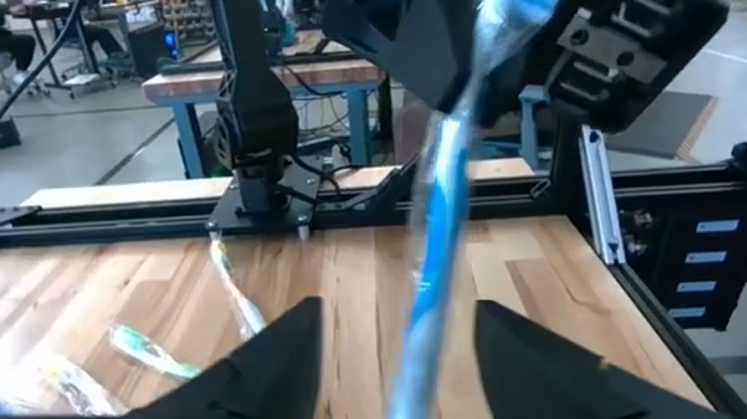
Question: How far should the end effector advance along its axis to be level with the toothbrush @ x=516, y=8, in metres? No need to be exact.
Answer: 0.04

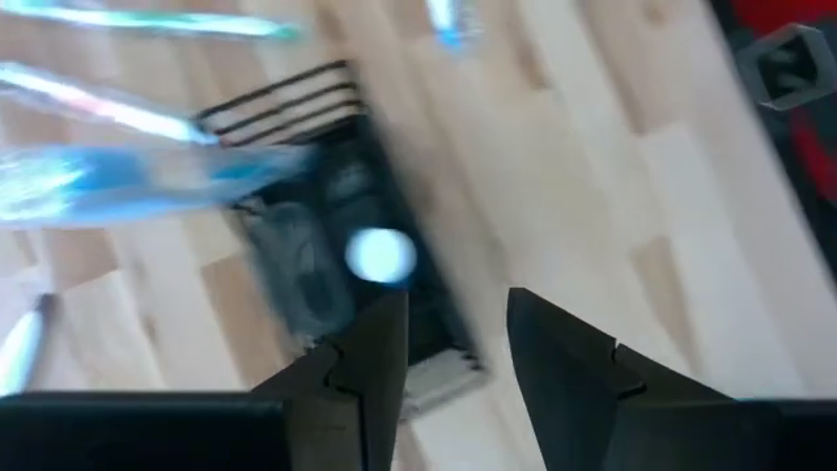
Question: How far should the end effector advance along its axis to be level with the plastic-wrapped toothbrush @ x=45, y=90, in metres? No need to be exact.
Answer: 0.19

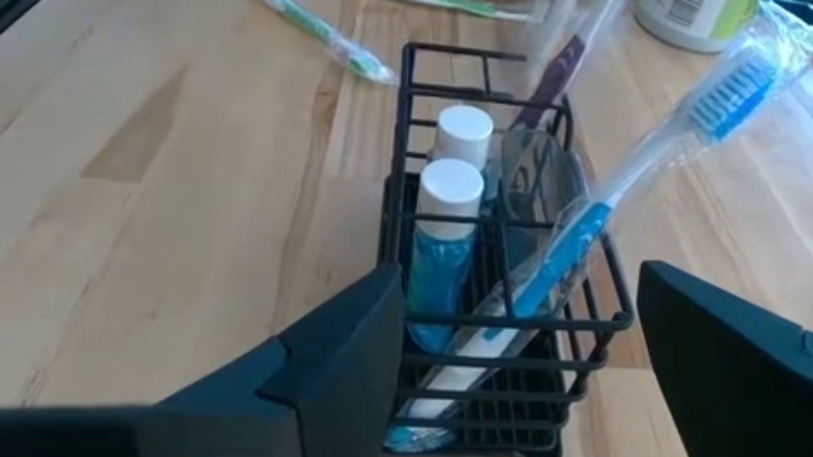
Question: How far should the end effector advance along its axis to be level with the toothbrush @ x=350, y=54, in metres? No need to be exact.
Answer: 0.34

